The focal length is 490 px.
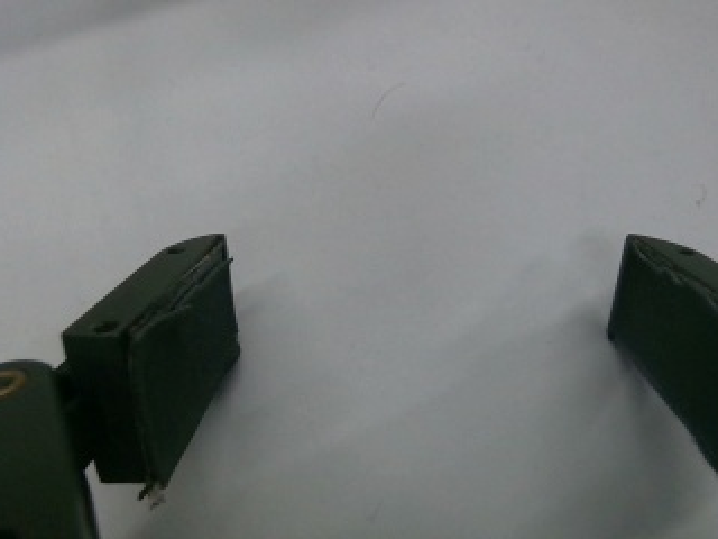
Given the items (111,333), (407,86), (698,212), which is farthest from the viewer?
(407,86)

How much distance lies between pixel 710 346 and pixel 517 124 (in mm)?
80

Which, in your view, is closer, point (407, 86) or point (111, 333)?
point (111, 333)

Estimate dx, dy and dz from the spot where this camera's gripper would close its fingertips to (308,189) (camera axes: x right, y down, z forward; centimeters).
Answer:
(-3.0, -2.6, 1.0)

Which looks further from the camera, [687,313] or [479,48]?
[479,48]

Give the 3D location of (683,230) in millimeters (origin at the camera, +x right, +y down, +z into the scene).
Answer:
(79, -10, 112)

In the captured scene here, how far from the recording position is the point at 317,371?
4.01 inches

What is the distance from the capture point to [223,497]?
3.64 inches

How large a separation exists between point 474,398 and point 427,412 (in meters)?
0.010

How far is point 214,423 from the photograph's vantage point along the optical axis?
9.8 centimetres

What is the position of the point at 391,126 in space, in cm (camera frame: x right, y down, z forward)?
(0.9, -3.8, 12.9)

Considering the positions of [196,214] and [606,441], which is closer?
[606,441]

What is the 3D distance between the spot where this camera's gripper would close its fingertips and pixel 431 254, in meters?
0.010

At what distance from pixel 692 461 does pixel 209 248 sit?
0.329 ft

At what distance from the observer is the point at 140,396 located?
2.58 inches

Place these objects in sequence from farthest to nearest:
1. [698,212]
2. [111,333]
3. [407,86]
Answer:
[407,86] > [698,212] > [111,333]

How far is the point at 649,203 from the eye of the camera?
116 millimetres

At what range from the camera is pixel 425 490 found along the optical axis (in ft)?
0.299

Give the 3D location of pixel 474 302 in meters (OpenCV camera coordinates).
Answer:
(0.026, 0.007, 0.107)

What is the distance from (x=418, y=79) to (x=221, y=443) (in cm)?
10.6

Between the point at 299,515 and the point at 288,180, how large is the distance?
0.075 metres

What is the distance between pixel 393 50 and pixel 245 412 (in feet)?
0.351

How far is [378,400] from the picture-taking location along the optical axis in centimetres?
9.9

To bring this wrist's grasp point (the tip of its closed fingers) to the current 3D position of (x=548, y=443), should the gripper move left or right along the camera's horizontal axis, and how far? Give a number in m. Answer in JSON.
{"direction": "right", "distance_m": 0.019}

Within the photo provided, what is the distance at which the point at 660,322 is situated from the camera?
0.251 ft

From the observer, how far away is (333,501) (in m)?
0.091

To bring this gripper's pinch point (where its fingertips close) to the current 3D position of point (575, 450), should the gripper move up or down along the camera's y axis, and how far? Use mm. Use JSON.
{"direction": "down", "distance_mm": 29}
